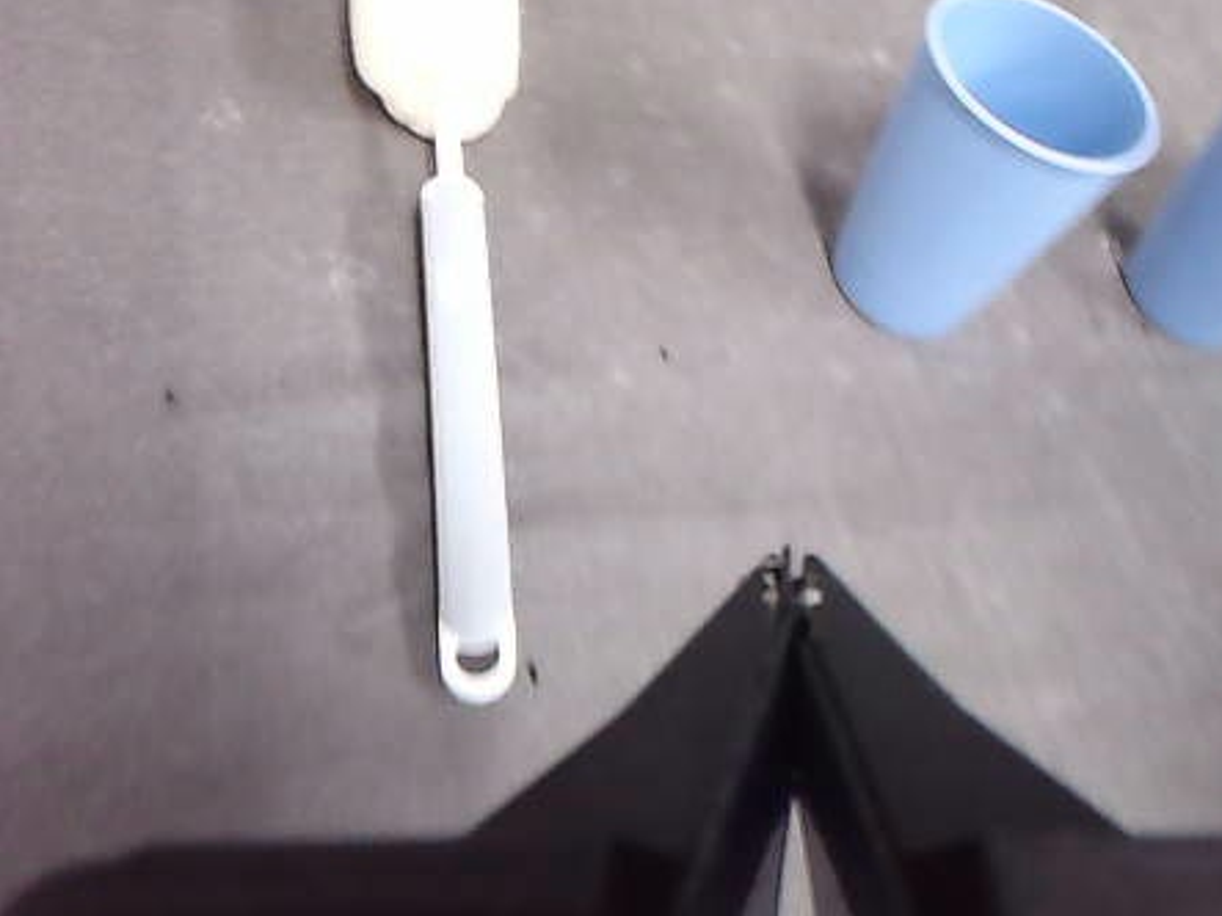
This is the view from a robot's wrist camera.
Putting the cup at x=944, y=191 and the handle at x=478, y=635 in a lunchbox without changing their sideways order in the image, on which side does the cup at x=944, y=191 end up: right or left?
right

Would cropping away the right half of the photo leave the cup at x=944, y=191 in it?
no

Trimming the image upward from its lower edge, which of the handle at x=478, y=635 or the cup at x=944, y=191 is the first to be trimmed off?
the handle

